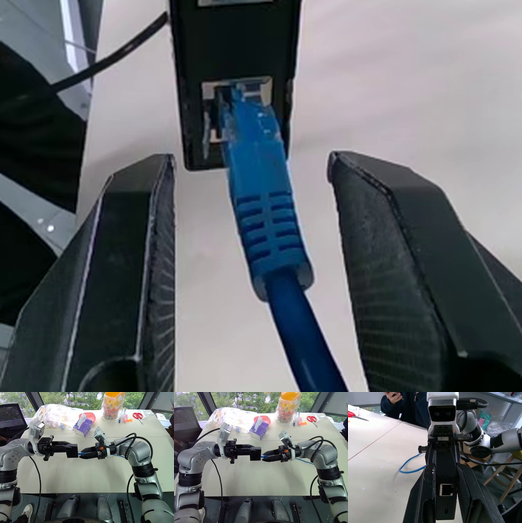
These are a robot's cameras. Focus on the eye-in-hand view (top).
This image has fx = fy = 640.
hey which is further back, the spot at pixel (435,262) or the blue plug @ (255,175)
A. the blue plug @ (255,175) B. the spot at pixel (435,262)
A.
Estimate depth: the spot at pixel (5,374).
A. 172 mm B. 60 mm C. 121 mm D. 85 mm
B.
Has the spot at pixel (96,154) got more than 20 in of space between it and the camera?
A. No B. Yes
A.
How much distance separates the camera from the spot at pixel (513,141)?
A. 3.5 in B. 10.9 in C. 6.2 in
B.
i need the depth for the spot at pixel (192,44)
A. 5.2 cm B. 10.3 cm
B.
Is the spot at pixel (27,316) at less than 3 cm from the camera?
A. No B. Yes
A.
